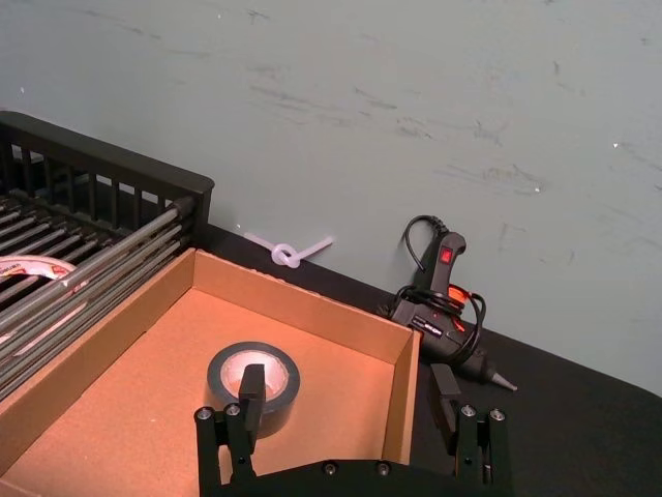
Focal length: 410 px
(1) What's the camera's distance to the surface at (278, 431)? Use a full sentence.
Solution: Measured from the camera, the surface at (278, 431) is 26.2 cm away.
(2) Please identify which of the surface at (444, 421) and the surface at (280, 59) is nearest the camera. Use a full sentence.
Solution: Of the surface at (444, 421) and the surface at (280, 59), the shallower in depth is the surface at (444, 421).
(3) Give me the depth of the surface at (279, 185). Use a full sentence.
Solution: From the viewpoint of this photo, the surface at (279, 185) is 41.6 cm away.
